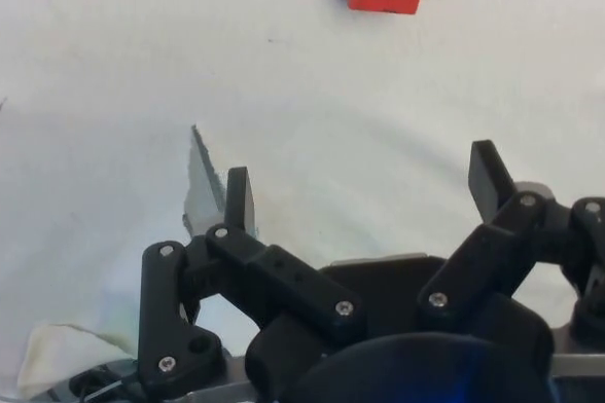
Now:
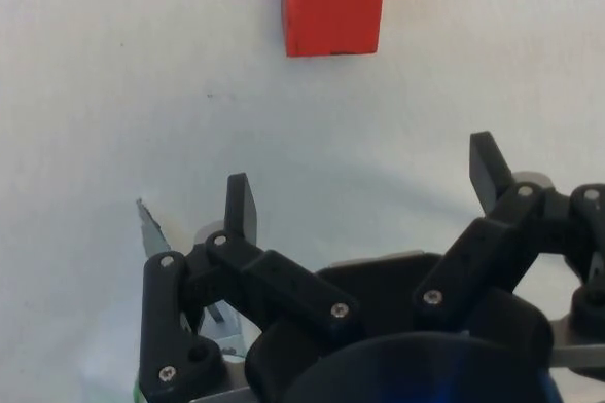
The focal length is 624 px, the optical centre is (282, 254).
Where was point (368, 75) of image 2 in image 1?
[396, 38]
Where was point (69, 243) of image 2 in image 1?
[126, 159]
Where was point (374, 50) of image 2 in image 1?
[414, 12]
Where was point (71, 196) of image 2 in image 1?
[138, 116]
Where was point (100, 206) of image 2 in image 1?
[160, 127]
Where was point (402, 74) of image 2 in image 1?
[422, 41]
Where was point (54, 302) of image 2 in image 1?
[98, 215]
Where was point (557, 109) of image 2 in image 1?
[532, 85]
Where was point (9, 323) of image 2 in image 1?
[54, 231]
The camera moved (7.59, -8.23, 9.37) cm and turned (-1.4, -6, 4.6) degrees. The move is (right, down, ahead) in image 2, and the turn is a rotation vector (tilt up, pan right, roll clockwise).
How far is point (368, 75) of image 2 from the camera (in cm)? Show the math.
In image 1: (396, 38)
Lens distortion: small
Without the rotation = (396, 38) rotated by (1.4, 6, -4.6) degrees = (447, 4)
Shift in x = 447 - 368 = 79 px
Pixels from centre = 447 - 282 = 165 px
Depth = (focal length * move right - pixels from centre * move ahead) / shift = (624 * 7.59 - 165 * 9.37) / 79 = (4736.16 - 1546.05) / 79 = 3190.11 / 79 = 40.4 cm
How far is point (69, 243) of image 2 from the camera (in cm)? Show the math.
In image 1: (126, 159)
Lens distortion: small
Without the rotation = (126, 159) rotated by (1.4, 6, -4.6) degrees = (186, 156)
Shift in x = 186 - 69 = 117 px
Pixels from centre = 186 - 282 = -96 px
Depth = (focal length * move right - pixels from centre * move ahead) / shift = (624 * 7.59 - (-96) * 9.37) / 117 = (4736.16 - (-899.52)) / 117 = 5635.68 / 117 = 48.2 cm
